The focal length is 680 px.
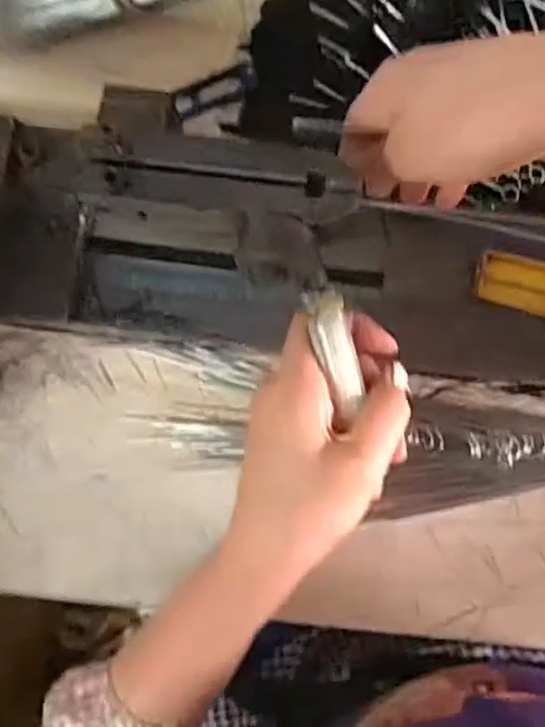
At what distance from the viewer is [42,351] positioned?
1.514 ft

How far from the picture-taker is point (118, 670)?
327 millimetres

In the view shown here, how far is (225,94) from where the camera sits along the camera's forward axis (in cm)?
45.6

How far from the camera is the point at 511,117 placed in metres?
0.244

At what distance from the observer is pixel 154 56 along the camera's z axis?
483 millimetres

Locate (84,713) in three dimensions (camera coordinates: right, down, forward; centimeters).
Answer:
(-7.9, 15.6, 32.0)

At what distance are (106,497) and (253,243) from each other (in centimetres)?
22.1

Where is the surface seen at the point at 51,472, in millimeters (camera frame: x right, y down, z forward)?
(-130, 67, 448)

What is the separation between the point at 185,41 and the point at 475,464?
343mm

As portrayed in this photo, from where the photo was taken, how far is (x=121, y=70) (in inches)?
19.02

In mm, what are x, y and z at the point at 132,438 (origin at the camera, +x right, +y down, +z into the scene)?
(-82, 47, 447)

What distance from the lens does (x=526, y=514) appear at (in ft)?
1.336

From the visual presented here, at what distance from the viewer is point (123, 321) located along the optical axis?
1.375ft

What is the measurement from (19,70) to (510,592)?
46.6 centimetres

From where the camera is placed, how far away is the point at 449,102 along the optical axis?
25.8 cm

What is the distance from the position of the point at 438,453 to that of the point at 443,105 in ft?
0.724

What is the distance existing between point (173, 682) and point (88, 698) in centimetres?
4.0
